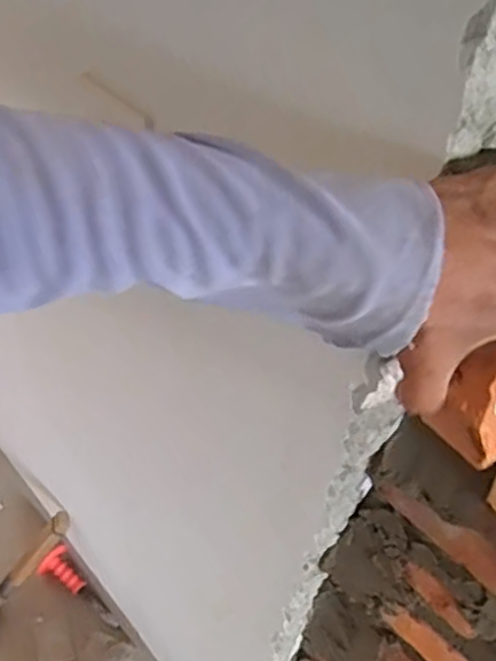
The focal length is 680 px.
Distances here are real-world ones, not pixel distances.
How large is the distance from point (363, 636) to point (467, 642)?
0.462 ft

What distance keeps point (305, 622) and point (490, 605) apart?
279 millimetres

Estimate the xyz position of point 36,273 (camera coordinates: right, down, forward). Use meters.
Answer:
(-0.086, -0.023, 0.269)

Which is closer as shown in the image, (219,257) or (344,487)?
(219,257)

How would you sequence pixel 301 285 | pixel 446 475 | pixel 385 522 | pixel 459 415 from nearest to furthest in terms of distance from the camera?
1. pixel 301 285
2. pixel 459 415
3. pixel 446 475
4. pixel 385 522

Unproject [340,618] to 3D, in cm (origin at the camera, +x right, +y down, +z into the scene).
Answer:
(9.1, 28.5, 68.2)

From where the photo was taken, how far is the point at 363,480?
545mm

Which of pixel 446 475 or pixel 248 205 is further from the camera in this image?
pixel 446 475

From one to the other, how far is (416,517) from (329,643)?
0.28 metres

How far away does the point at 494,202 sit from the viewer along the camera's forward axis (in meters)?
0.32

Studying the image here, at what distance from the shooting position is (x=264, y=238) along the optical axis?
0.27 metres

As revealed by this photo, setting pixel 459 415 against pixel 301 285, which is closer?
pixel 301 285

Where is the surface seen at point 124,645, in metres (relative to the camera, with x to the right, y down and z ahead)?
(-0.241, 0.611, 1.297)

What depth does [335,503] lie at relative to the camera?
0.55 meters

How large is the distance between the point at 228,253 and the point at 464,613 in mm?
375

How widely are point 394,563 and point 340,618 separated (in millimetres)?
165

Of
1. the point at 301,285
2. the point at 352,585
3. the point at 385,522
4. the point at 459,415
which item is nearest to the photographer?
the point at 301,285

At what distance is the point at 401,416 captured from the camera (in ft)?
1.63

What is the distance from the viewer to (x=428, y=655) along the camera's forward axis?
1.922 feet

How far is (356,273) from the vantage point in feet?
0.91

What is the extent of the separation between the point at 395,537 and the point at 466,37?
38.0 centimetres

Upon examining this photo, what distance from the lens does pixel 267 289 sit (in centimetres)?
30.3

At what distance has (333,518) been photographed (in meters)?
0.56
